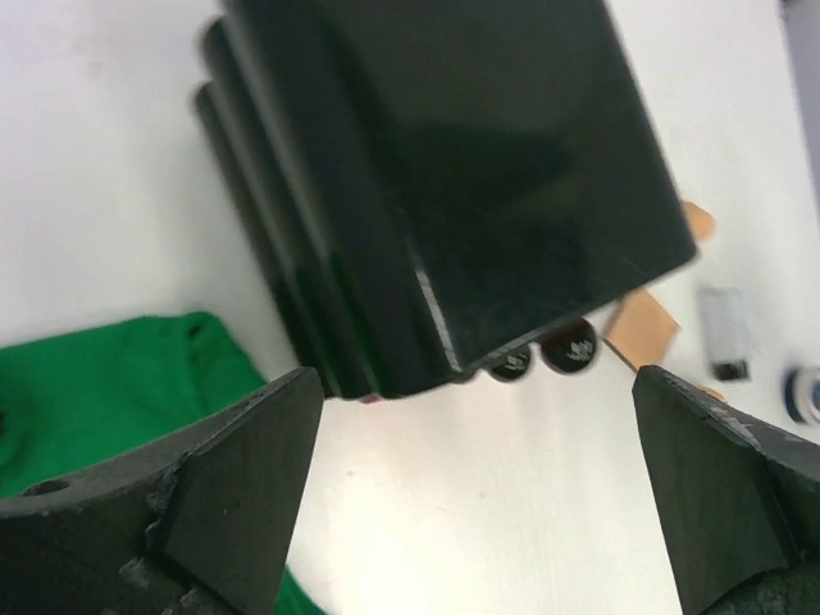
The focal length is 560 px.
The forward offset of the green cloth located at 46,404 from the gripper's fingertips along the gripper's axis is 6 cm.
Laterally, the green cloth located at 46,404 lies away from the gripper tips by 22 cm to the left.
